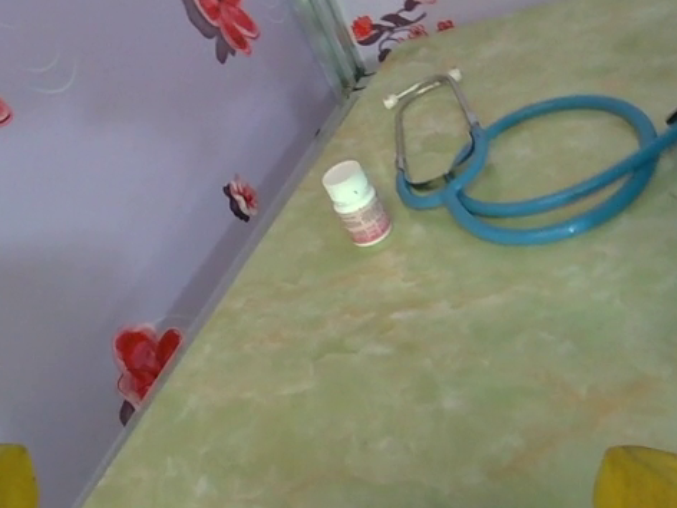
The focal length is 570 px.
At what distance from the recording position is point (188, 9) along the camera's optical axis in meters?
0.480

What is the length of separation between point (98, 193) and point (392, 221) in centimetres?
21.4

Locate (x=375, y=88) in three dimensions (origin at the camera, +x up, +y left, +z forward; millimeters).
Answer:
(162, -35, 556)

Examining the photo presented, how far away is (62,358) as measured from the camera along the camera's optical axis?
0.375m

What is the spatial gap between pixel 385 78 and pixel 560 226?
1.030 ft

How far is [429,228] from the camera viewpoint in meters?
0.357

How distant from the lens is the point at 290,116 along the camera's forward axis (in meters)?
0.596

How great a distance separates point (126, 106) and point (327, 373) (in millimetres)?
267

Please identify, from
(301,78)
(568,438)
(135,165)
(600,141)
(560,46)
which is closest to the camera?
(568,438)

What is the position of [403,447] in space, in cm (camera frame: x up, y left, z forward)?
(-8.6, -2.9, 25.1)

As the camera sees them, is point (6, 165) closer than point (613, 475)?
No

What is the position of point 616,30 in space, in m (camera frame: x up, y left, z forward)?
(0.169, -0.210, 0.440)

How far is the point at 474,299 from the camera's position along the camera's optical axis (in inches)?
11.76

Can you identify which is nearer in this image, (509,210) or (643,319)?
(643,319)

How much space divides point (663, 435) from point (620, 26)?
0.347 m

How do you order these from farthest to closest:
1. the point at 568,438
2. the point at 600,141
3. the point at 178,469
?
1. the point at 600,141
2. the point at 178,469
3. the point at 568,438

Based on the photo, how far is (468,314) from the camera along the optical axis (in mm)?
292

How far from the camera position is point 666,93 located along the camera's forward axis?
0.358 m

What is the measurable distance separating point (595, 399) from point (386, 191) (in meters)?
0.218

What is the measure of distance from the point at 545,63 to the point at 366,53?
0.829 ft

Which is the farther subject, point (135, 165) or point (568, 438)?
point (135, 165)

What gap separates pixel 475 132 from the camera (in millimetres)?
379

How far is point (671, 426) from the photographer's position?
0.212 metres
